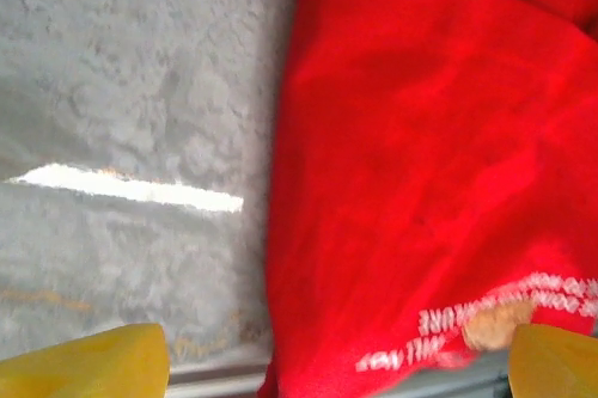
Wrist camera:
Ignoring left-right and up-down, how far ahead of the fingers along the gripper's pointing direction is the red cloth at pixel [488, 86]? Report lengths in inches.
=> 4.1 inches
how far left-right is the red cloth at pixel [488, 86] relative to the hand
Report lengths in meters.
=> right: 0.056 meters
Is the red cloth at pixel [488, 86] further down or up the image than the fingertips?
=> up
